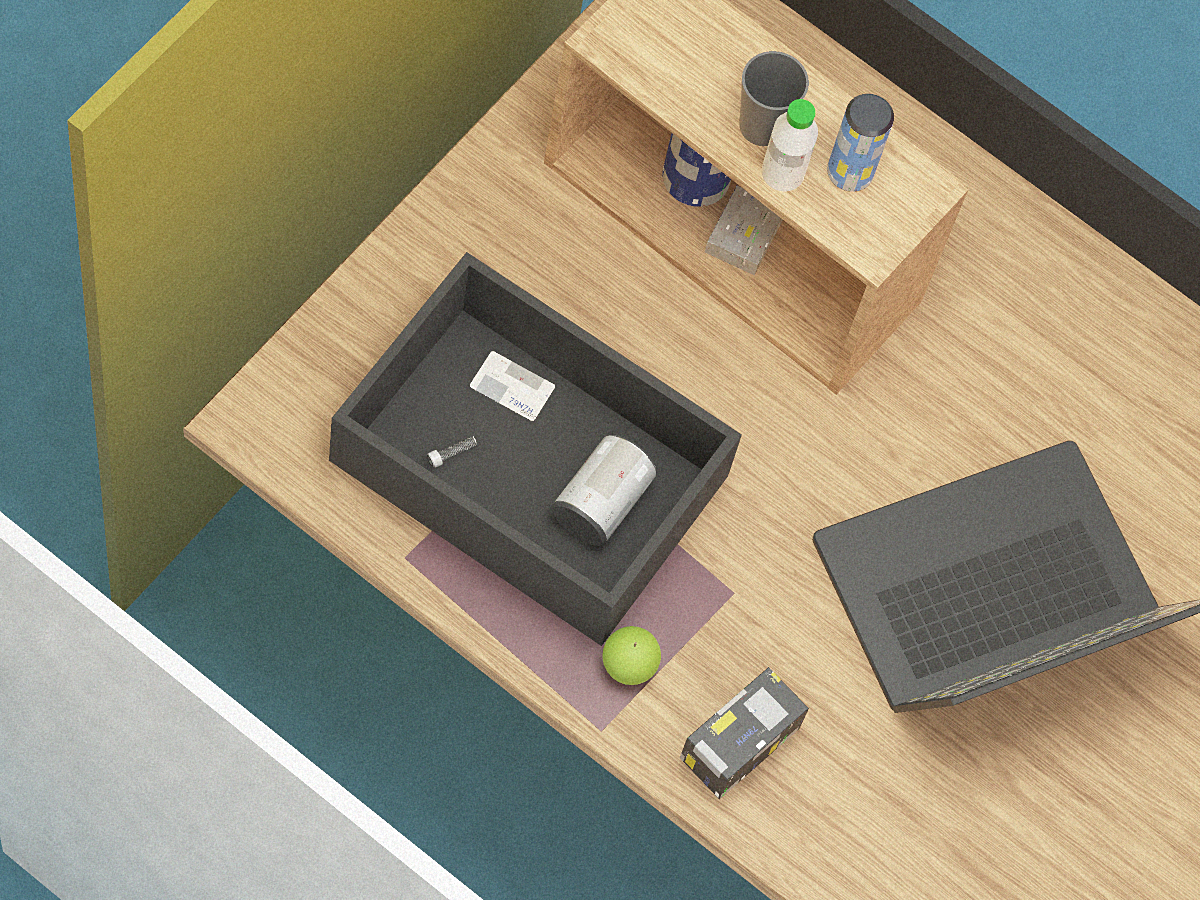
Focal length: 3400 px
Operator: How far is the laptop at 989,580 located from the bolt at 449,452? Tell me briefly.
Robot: Looks like 64 cm.
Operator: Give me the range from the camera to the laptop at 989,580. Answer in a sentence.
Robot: It's about 389 cm away.
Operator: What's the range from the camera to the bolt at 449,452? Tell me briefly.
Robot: Estimated at 389 cm.
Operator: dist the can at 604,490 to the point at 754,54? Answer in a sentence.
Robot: That's roughly 52 cm.
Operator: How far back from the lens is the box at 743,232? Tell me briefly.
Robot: Around 401 cm.
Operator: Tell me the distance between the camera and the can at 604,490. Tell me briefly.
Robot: About 382 cm from the camera.
